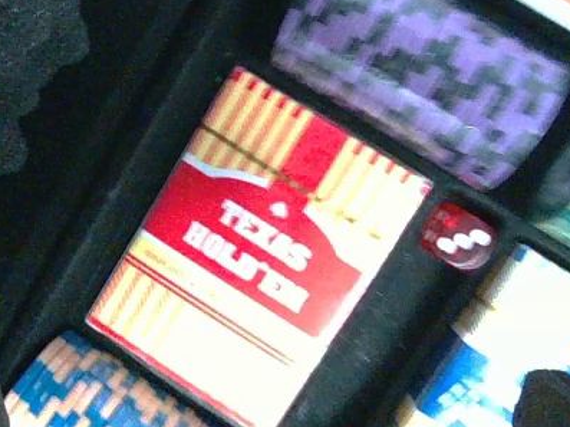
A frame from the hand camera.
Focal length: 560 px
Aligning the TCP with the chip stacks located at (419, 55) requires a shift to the right.
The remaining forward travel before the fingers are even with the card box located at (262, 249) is 71 mm.
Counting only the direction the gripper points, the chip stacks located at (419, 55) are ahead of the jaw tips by 70 mm.
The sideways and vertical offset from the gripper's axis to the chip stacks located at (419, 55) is 40 mm right and 46 mm up.
